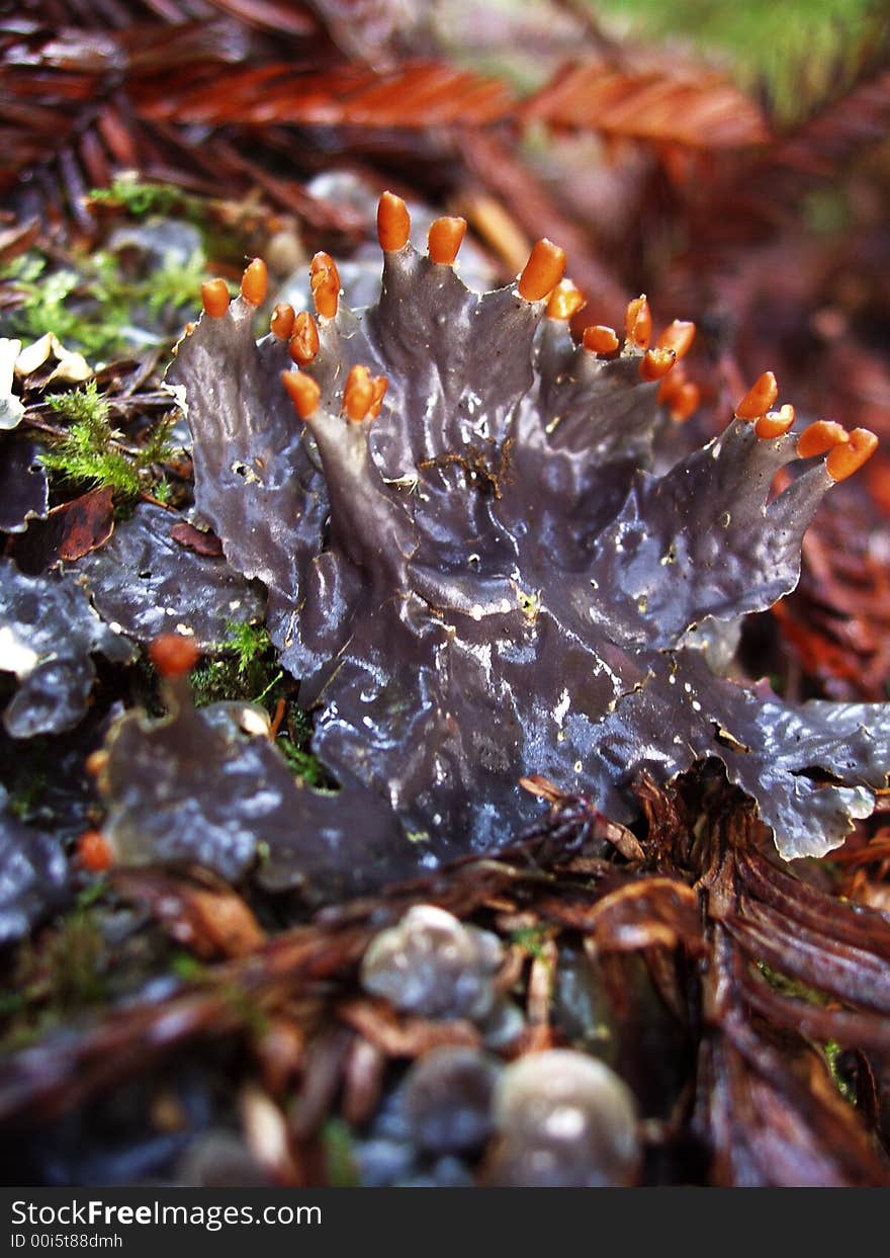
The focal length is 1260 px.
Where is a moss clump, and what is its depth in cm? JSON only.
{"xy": [103, 446], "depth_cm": 13.6}
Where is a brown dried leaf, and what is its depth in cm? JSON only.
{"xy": [334, 99], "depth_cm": 18.5}
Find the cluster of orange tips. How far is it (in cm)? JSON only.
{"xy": [353, 394], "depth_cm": 12.0}
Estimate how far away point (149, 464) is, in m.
0.139
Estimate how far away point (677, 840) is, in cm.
13.2
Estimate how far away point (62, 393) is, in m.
0.141
